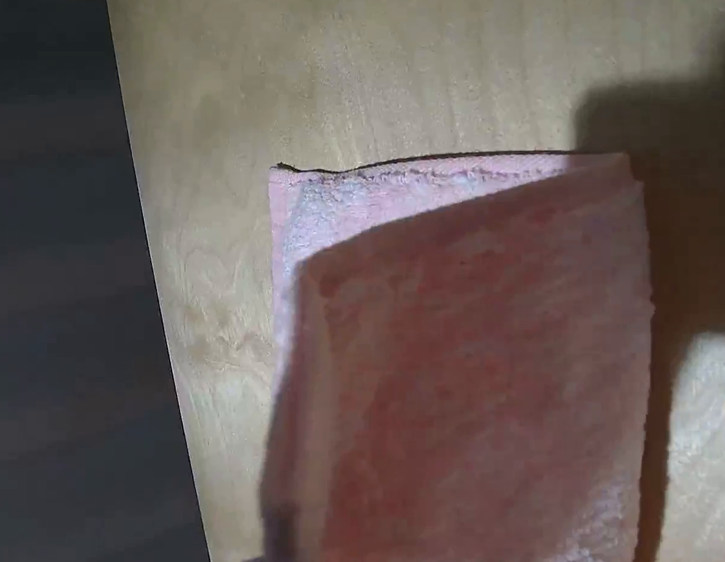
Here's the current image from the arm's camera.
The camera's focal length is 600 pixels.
Less than 7.1 centimetres between the lens and the surface at (x=693, y=215)? True or false?
Answer: False.
Along the viewing direction, how far away is the surface at (x=348, y=109) (centimeters)?
Answer: 24.4
How far is it from the surface at (x=255, y=283) over to the surface at (x=693, y=215) (centimeters)?
Answer: 22.3
Report the depth value at the surface at (x=137, y=249). I need it in centimeters.
Answer: 94.5
Camera distance of the surface at (x=255, y=283) (centimeters)?
Answer: 32.6
What is the depth separation between the surface at (x=277, y=556) and the surface at (x=686, y=152), the farther of the two (centimeters)?
Answer: 6.0
